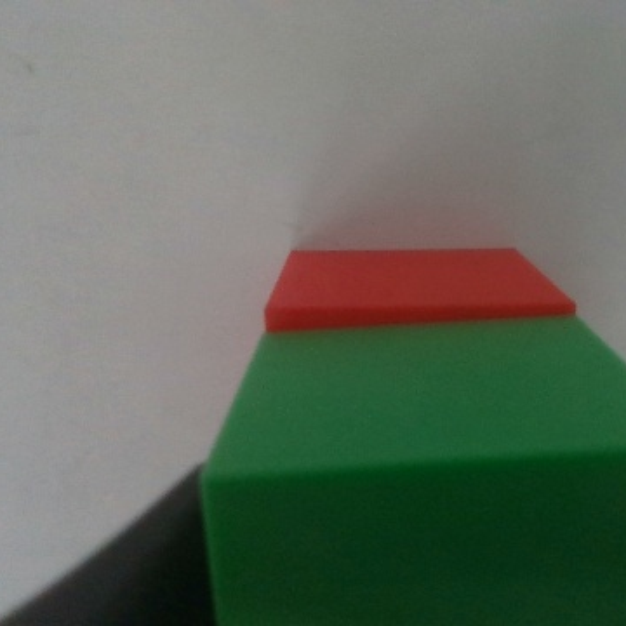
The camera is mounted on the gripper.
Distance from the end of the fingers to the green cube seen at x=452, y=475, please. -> The straight-line distance between the gripper tips and the green cube seen at x=452, y=475 is 0.040 m.
